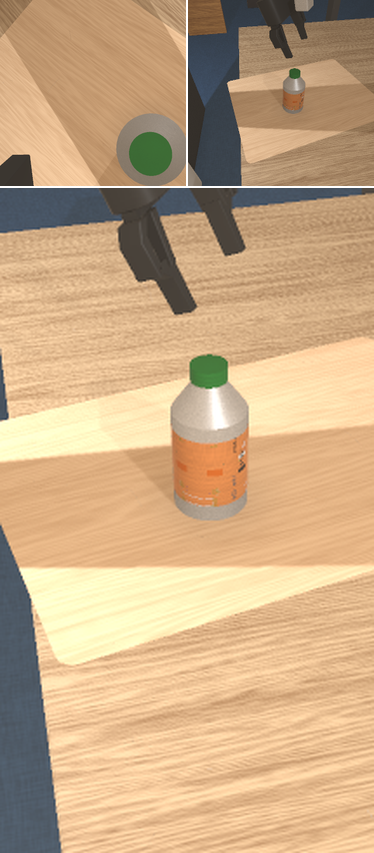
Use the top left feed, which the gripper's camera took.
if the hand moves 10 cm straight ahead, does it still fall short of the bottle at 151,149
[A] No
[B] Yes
[A] No

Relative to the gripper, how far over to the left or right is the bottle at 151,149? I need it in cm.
right: 1.9 cm

